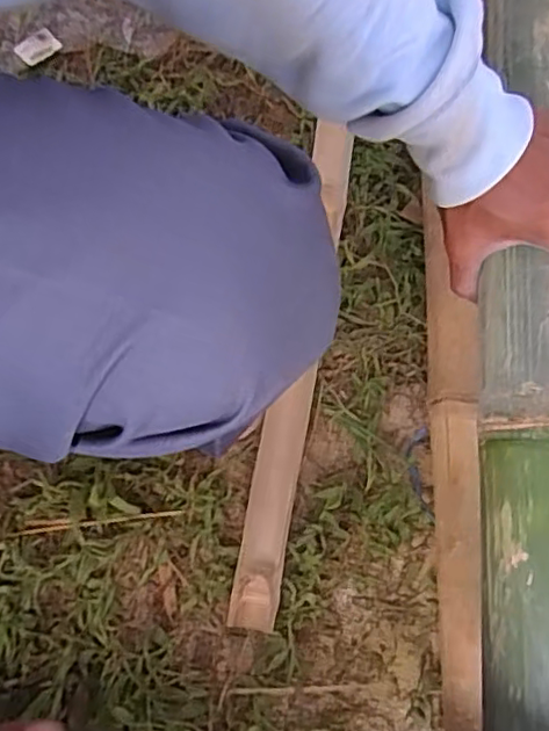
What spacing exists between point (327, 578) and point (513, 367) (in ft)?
0.869

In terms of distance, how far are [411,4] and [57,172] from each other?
20.3 cm

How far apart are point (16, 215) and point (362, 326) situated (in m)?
0.419

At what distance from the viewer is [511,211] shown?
0.381m

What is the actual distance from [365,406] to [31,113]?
0.394m

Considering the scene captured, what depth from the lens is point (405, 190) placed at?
0.636 m

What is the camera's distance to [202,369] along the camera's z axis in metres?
0.226

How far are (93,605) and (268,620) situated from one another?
0.464 feet

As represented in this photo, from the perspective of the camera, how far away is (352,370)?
60.6 cm

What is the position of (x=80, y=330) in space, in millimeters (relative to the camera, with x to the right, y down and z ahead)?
(-59, -12, 228)

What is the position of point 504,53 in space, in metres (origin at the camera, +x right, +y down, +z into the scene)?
(0.153, -0.208, 0.435)

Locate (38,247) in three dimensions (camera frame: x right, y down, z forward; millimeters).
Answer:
(-71, -37, 224)

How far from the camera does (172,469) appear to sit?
60.4 cm

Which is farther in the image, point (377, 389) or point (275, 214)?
point (377, 389)

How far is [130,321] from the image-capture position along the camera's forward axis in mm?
219

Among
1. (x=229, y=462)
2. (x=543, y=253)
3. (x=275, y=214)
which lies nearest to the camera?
(x=275, y=214)

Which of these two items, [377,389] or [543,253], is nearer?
[543,253]

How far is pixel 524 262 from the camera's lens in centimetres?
39.6

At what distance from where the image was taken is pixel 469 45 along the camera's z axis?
342 mm

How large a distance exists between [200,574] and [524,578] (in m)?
0.300

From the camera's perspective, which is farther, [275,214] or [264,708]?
[264,708]

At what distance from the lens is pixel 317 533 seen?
1.889 feet

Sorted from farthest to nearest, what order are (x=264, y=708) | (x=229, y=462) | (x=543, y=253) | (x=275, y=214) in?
(x=229, y=462)
(x=264, y=708)
(x=543, y=253)
(x=275, y=214)
